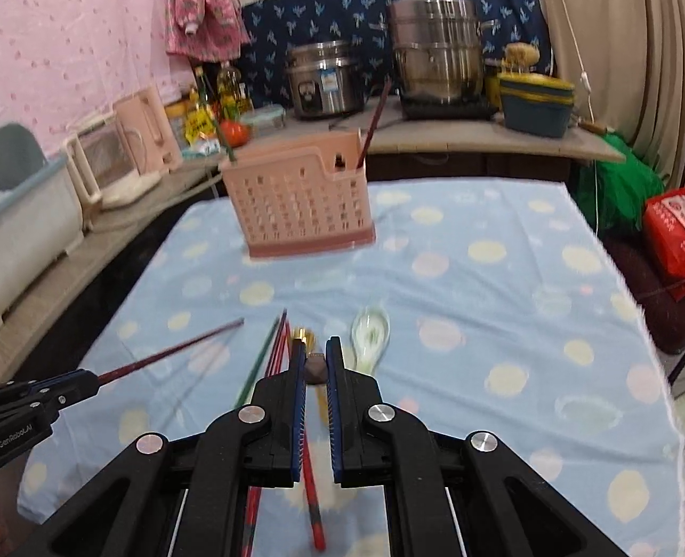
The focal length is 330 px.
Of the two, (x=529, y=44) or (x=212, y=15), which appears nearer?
(x=529, y=44)

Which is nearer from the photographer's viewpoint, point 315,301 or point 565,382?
point 565,382

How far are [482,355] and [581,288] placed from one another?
165mm

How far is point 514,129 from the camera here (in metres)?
0.717

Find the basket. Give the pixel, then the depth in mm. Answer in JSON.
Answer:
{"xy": [299, 201], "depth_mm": 411}

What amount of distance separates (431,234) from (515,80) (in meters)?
0.531

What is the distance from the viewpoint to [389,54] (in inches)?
40.81

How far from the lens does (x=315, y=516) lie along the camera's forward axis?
0.192 meters

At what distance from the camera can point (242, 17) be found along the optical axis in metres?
0.984

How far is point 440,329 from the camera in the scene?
0.315m

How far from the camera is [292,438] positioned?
72 mm

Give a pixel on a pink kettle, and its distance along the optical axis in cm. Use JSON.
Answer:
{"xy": [145, 134], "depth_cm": 66.3}

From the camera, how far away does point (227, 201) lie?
2.180 ft

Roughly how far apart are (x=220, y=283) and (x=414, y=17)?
81.1cm

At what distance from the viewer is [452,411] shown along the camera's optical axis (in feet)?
0.808

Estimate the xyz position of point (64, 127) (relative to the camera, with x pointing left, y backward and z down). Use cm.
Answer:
(75.8, -59.3, -41.5)

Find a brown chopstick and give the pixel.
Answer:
(315, 369)

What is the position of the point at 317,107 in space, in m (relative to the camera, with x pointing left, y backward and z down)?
(0.070, -0.943, -0.538)

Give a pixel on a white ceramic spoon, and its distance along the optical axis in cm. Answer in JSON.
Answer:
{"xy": [371, 334], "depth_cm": 32.0}

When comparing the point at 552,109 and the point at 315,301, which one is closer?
the point at 315,301

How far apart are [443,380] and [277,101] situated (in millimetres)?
1366
